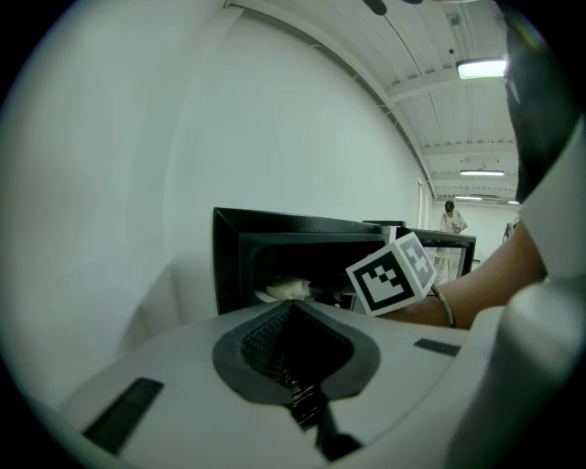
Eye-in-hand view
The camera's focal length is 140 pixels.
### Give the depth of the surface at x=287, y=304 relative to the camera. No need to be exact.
0.10 m

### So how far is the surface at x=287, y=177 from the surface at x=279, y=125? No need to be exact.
0.28 m

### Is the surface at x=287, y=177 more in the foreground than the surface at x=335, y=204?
yep

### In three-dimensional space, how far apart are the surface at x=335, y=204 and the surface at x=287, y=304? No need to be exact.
0.87 m

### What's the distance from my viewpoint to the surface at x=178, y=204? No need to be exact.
0.42 m

